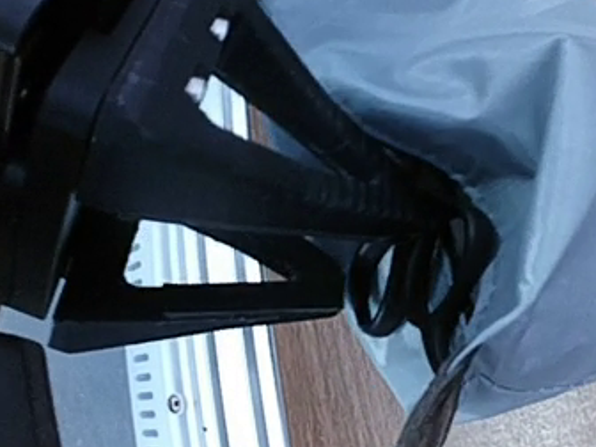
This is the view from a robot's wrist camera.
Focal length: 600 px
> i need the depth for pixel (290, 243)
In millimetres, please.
165 mm
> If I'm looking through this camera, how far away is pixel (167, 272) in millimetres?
338 mm
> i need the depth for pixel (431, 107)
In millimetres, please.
119 mm
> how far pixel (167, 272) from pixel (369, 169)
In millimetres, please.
228 mm
